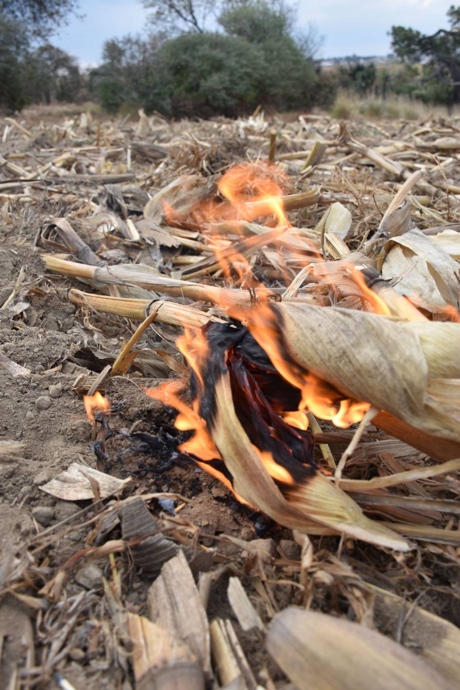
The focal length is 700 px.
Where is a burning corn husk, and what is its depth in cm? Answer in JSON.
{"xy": [258, 437], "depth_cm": 39.4}
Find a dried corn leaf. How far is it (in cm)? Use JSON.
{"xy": [296, 496], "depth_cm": 37.3}
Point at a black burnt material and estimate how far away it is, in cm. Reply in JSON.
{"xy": [254, 398], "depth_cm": 40.6}
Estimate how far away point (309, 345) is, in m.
0.381
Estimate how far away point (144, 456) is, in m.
0.444
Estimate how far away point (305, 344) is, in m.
0.383
